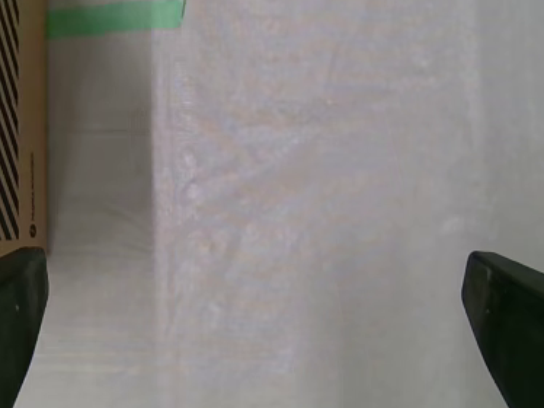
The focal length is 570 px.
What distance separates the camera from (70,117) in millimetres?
333

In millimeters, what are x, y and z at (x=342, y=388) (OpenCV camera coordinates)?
(38, 101, 325)

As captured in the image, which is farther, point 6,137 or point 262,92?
point 262,92

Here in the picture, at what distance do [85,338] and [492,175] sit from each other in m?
0.25

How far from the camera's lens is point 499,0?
0.33 meters

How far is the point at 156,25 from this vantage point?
333 mm

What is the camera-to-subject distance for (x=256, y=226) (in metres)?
0.33

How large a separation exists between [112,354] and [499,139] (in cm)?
25.3

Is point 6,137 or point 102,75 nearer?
point 6,137

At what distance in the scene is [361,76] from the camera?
0.33 meters

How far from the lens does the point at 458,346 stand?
0.32m

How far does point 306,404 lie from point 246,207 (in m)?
0.11

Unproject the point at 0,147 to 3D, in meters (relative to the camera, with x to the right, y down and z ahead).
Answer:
(-0.138, -0.028, 0.273)

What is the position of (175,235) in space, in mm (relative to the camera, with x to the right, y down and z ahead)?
(-57, 18, 330)

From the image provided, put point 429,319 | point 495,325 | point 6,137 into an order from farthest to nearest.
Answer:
point 429,319, point 6,137, point 495,325

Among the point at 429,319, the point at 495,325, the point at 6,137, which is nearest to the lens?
the point at 495,325

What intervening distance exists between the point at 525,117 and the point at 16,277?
307 mm

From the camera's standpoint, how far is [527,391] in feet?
0.31

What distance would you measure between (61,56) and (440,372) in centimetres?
28.6

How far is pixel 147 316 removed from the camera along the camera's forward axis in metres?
0.33

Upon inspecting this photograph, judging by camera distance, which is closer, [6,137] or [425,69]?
[6,137]

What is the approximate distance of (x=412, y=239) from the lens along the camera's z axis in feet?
1.07

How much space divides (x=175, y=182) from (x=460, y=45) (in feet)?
0.60
